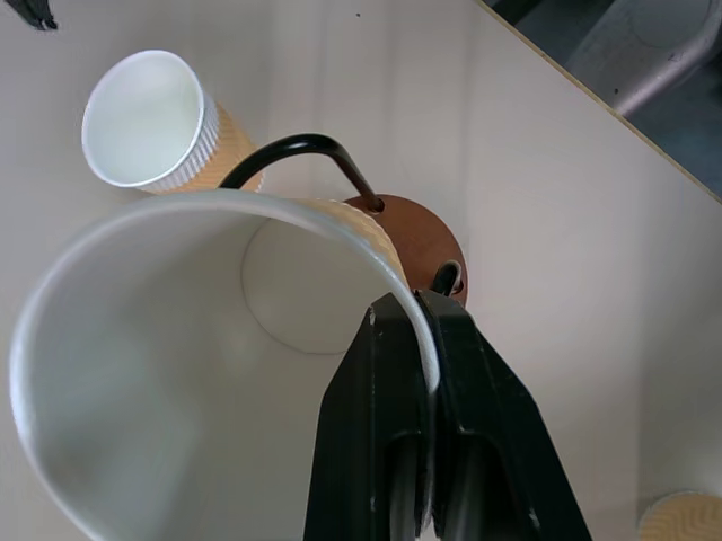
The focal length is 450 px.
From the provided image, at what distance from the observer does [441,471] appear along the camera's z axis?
0.205 feet

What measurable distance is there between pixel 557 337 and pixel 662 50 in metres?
0.42

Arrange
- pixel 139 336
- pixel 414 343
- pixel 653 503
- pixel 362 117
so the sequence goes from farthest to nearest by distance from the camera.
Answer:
pixel 362 117 → pixel 653 503 → pixel 139 336 → pixel 414 343

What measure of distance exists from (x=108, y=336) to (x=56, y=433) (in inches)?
0.74

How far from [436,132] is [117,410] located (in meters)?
0.23

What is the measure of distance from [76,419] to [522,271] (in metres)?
0.22

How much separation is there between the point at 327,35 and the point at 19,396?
0.926ft

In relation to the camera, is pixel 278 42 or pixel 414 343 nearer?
pixel 414 343

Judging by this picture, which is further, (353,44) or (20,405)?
(353,44)

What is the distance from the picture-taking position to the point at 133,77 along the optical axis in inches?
8.32

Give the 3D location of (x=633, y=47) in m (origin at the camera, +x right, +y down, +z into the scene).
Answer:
(0.297, -0.247, 0.478)

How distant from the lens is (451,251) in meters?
0.25

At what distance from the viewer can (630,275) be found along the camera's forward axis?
0.762 ft

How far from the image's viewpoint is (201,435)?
10.3 centimetres

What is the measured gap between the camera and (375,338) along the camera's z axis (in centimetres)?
6.9

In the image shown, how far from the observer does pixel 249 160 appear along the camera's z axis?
0.13m

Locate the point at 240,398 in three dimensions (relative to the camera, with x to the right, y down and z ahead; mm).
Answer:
(-34, 36, 126)

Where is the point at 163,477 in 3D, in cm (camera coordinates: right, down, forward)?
(-3.9, 4.1, 8.7)

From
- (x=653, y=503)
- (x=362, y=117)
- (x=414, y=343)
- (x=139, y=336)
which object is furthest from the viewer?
(x=362, y=117)

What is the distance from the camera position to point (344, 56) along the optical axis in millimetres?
284

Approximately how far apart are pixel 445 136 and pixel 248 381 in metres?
0.19

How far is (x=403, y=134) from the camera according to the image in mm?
269

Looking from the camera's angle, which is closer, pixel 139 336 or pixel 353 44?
pixel 139 336
